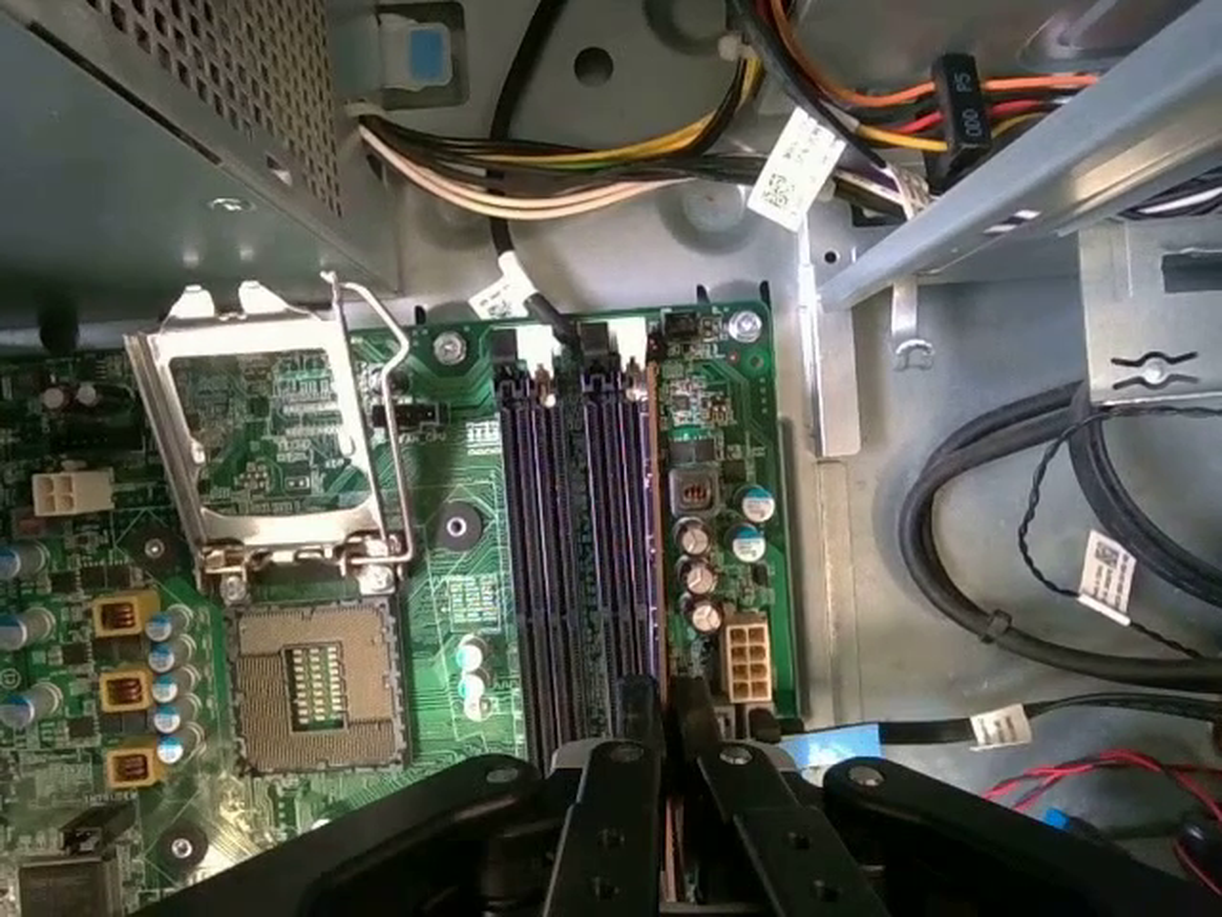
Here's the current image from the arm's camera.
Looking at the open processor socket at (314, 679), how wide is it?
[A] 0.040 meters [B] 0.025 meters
A
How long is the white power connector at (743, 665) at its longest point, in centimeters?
2.1 centimeters.
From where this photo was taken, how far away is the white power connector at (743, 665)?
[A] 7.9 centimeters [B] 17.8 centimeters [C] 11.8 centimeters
B
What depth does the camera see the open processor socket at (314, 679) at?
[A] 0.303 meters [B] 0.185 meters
B
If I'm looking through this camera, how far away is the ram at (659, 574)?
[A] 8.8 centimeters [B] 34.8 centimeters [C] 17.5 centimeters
C
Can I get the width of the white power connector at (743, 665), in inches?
0.5 inches.
